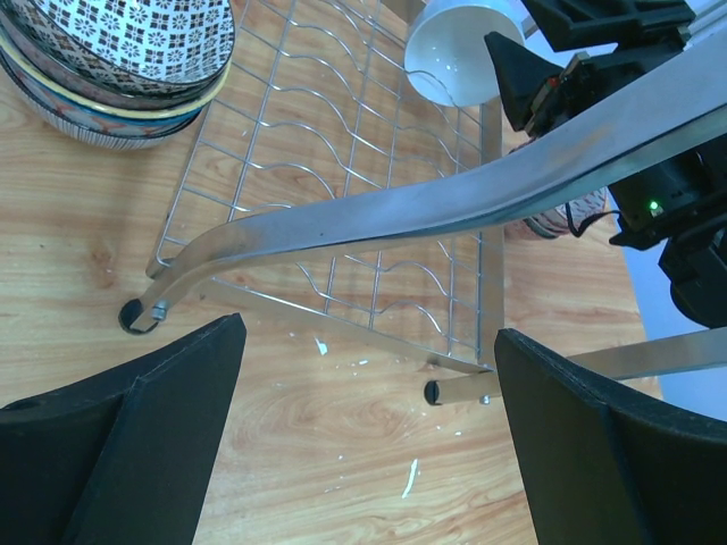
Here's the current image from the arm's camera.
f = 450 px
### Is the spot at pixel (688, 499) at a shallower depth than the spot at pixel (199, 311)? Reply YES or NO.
YES

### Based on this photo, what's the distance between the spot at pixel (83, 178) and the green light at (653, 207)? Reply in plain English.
0.375 metres

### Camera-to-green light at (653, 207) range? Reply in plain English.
That's 0.287 metres.

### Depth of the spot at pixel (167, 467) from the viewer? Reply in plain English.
It's about 0.096 metres away.

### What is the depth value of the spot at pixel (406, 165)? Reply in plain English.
It's roughly 0.487 metres from the lens.

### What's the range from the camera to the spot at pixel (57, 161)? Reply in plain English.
I'd say 0.283 metres.

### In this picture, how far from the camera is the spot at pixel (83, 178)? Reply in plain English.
About 0.290 metres.

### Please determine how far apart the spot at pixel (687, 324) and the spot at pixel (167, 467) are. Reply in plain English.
That's roughly 0.851 metres.

